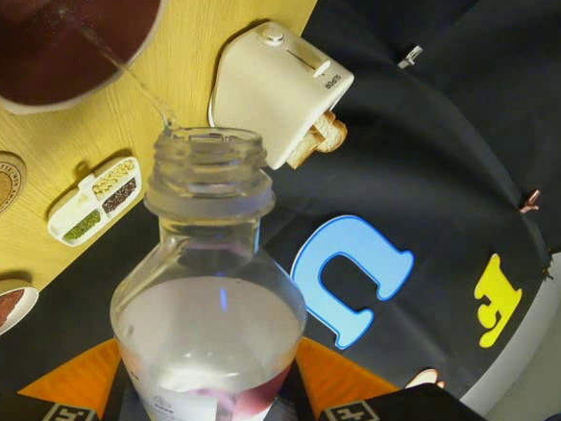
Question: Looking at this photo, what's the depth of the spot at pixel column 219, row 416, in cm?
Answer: Close to 8.8cm.

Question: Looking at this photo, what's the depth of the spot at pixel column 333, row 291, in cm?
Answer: Close to 73.6cm.

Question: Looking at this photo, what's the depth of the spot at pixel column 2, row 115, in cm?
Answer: Close to 15.5cm.

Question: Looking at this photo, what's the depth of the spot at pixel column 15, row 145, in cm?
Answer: Close to 18.8cm.

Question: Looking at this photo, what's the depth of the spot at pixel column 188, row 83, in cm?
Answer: Close to 37.9cm.

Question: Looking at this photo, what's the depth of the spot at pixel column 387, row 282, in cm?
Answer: Close to 78.7cm.

